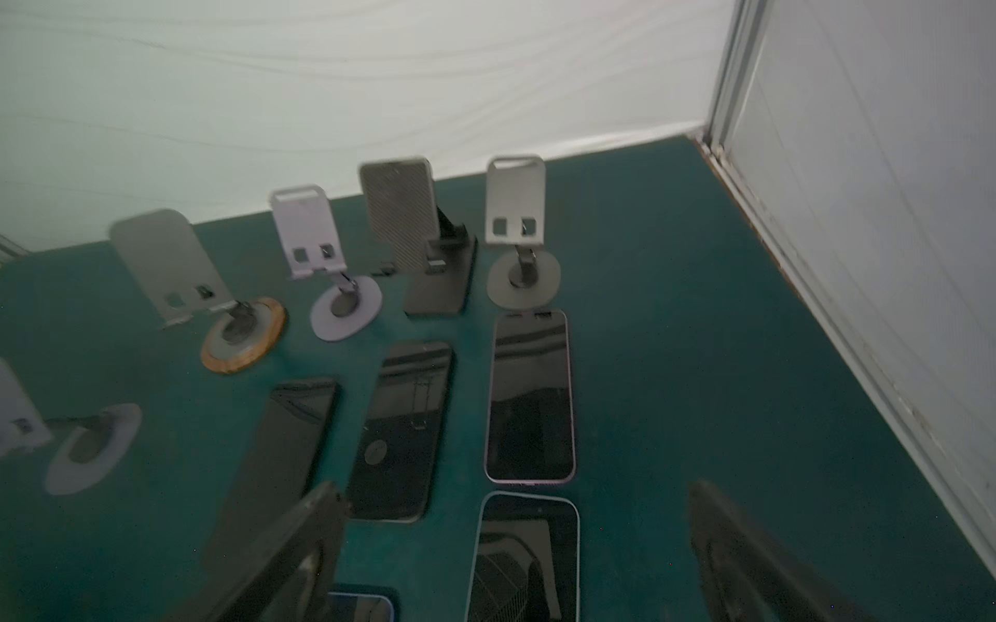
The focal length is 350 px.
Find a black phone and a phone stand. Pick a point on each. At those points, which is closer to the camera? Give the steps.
Black phone: at (527, 568), depth ≈ 24.0 cm
Phone stand: at (347, 307), depth ≈ 41.2 cm
Depths: 24.0 < 41.2
Closer to the camera: black phone
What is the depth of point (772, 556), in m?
0.068
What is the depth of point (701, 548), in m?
0.093
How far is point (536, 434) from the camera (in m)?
0.296
